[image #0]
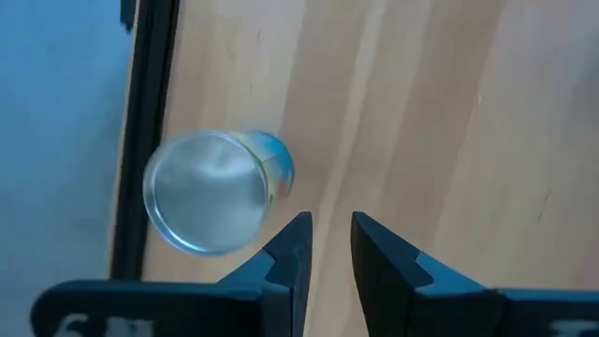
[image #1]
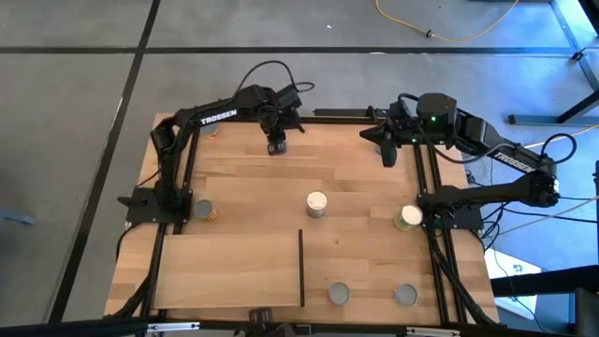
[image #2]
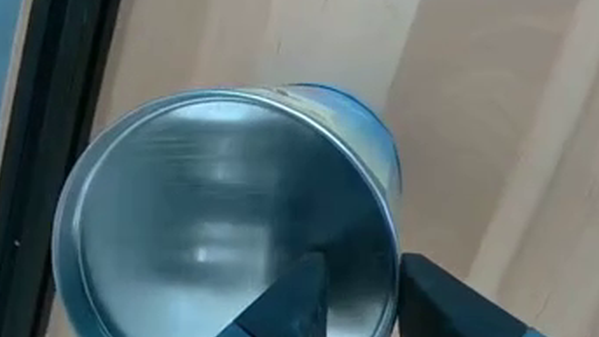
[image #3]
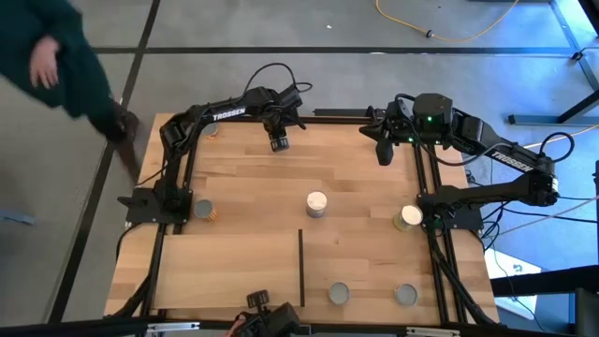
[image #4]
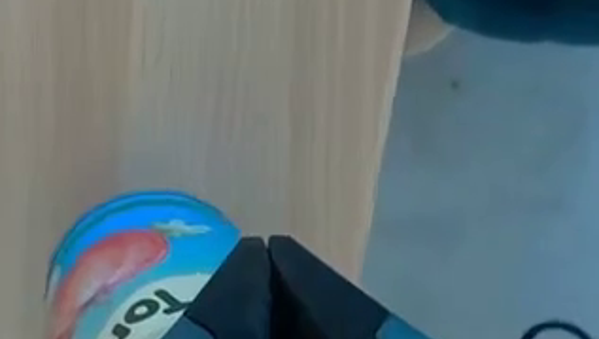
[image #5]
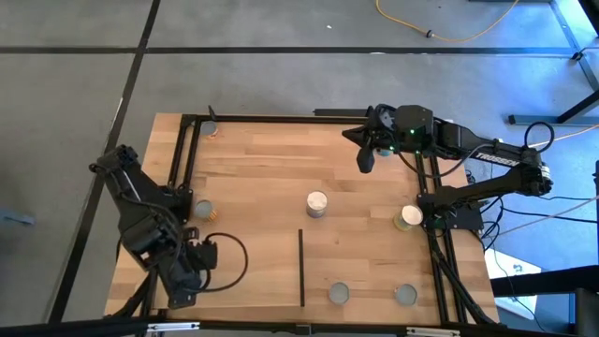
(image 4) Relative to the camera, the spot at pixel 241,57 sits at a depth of 18.8cm.
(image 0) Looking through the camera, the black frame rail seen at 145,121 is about 24.5cm away.
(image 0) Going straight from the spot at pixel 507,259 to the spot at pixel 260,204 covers 21.2cm.
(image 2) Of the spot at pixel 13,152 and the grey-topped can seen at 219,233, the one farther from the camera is the spot at pixel 13,152.
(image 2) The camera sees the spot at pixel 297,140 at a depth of 9.9cm.
